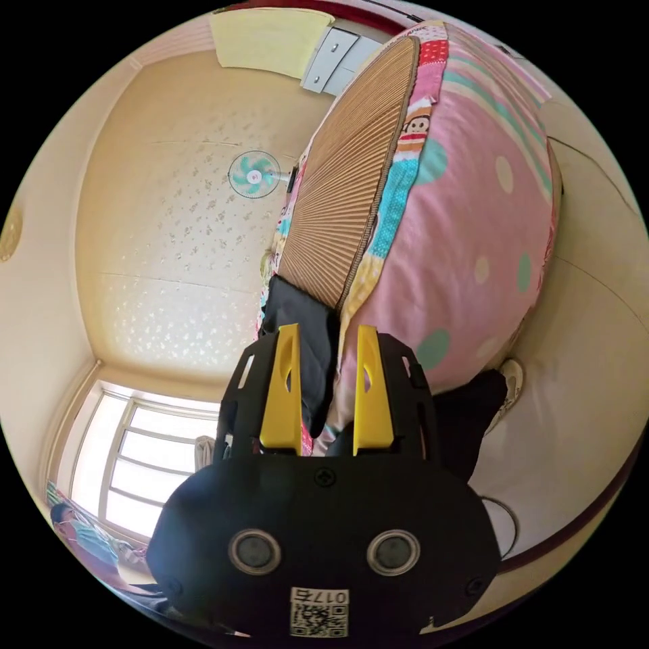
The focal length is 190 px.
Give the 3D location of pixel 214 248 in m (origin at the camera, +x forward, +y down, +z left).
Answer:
(1.536, -0.799, 1.029)

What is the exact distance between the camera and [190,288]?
5.436 feet

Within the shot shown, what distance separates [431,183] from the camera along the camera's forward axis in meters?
0.144

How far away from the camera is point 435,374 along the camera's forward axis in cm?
28.4

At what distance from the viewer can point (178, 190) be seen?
3.690ft

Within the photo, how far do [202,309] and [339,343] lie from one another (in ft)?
6.745

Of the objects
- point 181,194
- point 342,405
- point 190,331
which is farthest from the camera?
point 190,331

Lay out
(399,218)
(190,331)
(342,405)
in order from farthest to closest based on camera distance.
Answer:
(190,331), (342,405), (399,218)

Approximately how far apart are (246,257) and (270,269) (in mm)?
565

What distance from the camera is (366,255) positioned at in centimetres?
22.5

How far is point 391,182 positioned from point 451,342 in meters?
0.232

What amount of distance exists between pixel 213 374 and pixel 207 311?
0.932 m

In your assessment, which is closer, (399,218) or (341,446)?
(399,218)

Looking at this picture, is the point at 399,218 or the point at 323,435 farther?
the point at 323,435

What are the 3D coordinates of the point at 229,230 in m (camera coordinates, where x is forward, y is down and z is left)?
(1.493, -0.949, 0.866)

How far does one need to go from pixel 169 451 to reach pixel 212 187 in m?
2.832

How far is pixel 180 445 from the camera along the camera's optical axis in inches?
65.29

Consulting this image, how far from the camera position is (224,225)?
57.25 inches

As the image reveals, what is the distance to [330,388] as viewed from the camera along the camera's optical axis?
284 millimetres

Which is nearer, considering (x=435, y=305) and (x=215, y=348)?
(x=435, y=305)

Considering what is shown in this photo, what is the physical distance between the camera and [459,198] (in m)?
0.135

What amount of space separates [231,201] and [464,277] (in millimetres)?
1898

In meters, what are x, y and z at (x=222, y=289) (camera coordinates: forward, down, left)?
(1.771, -0.442, 1.030)
